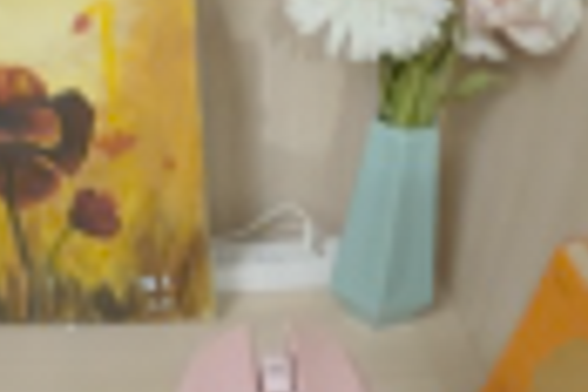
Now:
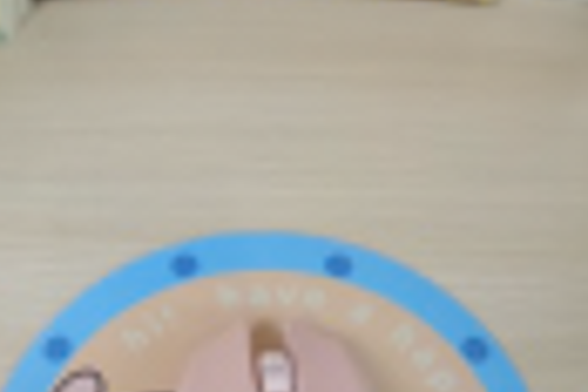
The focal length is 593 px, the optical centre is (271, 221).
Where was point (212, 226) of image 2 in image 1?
out of view
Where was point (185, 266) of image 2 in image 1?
out of view
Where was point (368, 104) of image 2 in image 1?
out of view
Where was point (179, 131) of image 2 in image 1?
out of view
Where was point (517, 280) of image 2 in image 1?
out of view
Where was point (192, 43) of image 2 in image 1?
out of view
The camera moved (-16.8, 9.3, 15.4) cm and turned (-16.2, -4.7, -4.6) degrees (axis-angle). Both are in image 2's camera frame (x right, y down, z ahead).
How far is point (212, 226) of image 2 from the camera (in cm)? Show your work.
In image 1: out of view, so can't triangulate
Depth by eye ≈ 26.8 cm
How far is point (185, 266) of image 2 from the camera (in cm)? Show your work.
In image 1: out of view, so can't triangulate
Depth by eye ≈ 25.3 cm
